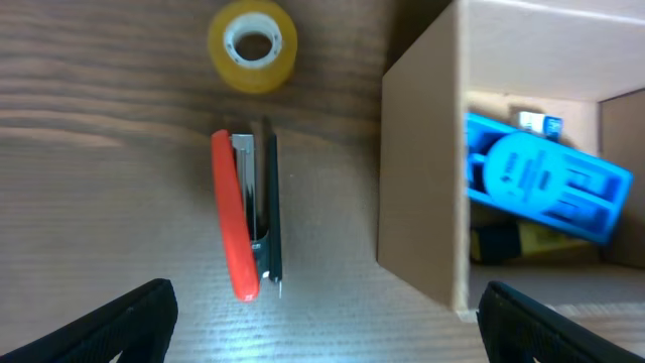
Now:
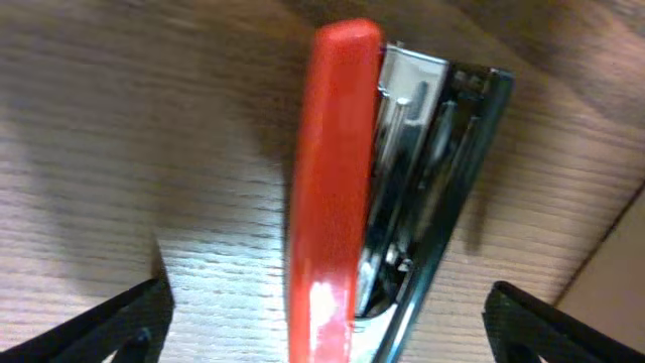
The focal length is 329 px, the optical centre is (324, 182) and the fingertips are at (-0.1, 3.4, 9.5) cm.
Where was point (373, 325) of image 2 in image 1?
[261, 241]
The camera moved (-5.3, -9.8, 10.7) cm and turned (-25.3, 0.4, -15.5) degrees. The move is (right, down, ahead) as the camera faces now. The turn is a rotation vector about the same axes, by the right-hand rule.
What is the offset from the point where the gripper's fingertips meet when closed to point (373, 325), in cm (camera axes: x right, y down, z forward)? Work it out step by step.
In image 1: (261, 241)
Lens distortion: small
Without the rotation = (261, 241) rotated by (25.3, -0.4, 15.5) degrees = (263, 74)
Parallax in y = 74 - 325 = -251 px
Pixels from centre = 74 - 182 = -108 px
Depth = (focal length * move down - pixels from centre * move ahead) / parallax = (329 * (-9.8) - (-108) * 10.7) / (-251) = (-3224.2 - (-1155.6)) / (-251) = -2068.6 / (-251) = 8.2 cm
Right of the camera = (x - centre x) * depth / focal length = (373 - 324) * 8.2 / 329 = 1.2 cm
Down from the camera = (y - centre y) * depth / focal length = (325 - 182) * 8.2 / 329 = 3.6 cm
From the fingertips = (right, down, depth) - fingertips = (1.2, 3.6, 8.2) - (-0.1, 3.4, 9.5) = (1.3, 0.2, -1.3) cm
Is that point where the fingertips would close? yes
